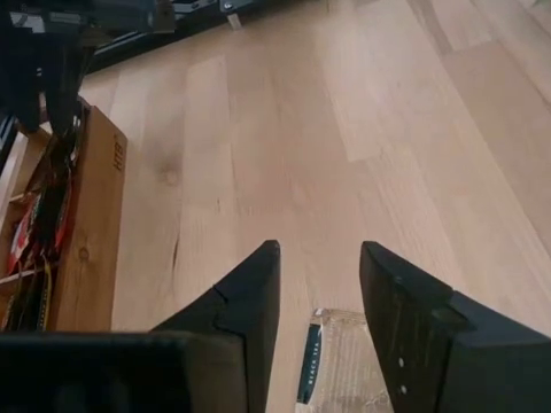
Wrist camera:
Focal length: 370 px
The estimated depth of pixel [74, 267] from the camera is 26 cm.
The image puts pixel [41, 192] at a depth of 28 cm.
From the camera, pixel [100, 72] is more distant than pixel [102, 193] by 16 cm.
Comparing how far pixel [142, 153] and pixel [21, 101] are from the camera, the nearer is pixel [21, 101].
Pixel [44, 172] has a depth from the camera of 30 cm.
